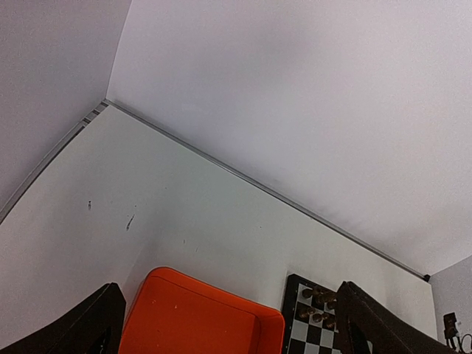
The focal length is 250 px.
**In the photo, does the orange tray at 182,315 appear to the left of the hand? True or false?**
True

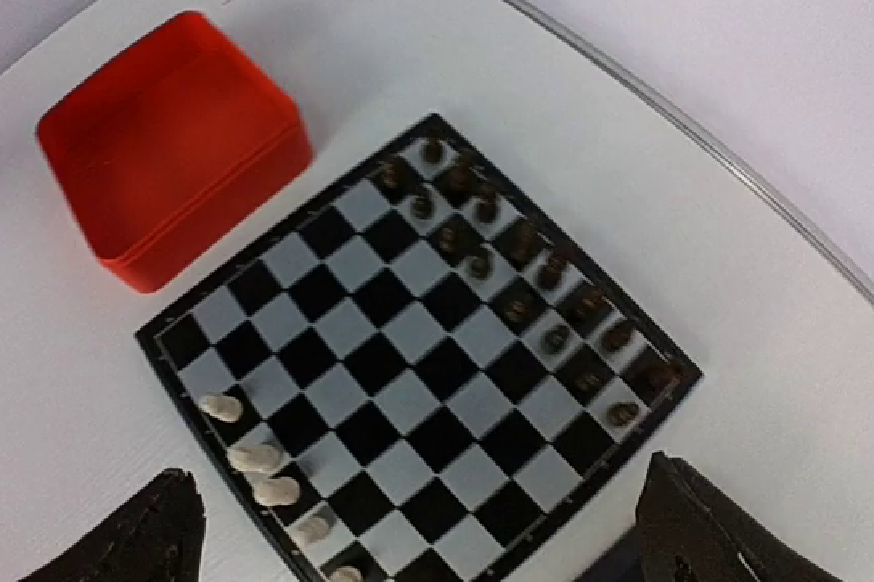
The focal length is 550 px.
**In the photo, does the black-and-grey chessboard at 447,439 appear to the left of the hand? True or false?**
False

